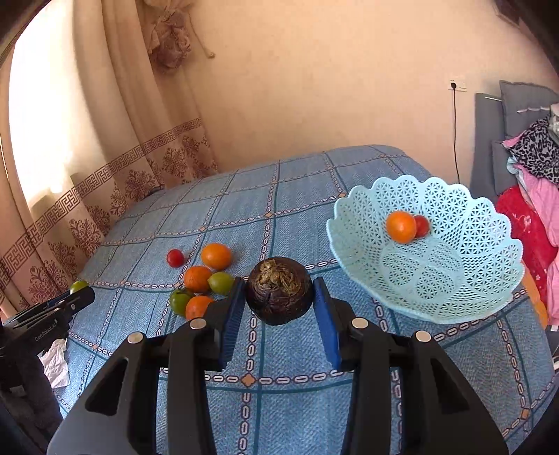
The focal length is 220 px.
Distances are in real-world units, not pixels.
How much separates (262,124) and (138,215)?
32.31 inches

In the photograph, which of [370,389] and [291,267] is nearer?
[370,389]

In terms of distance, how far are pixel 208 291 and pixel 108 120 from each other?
69.2 cm

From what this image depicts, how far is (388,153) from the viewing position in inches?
16.69

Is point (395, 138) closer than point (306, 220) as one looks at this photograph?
No

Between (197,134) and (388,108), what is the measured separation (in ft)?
3.474

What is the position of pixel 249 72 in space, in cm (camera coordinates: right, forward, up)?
(-14.1, 89.1, 81.4)

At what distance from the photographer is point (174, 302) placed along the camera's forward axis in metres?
0.220

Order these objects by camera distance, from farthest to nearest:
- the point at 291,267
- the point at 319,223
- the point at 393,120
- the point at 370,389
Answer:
the point at 393,120, the point at 319,223, the point at 291,267, the point at 370,389

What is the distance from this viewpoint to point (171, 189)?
2.068ft

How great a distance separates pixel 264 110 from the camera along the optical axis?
3.330ft

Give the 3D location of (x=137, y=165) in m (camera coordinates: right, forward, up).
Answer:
(-0.509, 0.640, 0.233)

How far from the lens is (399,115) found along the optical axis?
91.5 cm

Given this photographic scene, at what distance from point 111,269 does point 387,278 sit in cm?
48.2

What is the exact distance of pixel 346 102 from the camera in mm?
932

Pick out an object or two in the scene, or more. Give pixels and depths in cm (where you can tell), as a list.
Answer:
- small red tomato (422,226): 21.3 cm
- grey headboard (489,140)
- light blue lattice basket (454,280): 16.2 cm
- dark brown round fruit (278,291): 10.8 cm

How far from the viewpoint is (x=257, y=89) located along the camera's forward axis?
0.947 metres

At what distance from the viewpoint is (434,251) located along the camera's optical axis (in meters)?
0.199
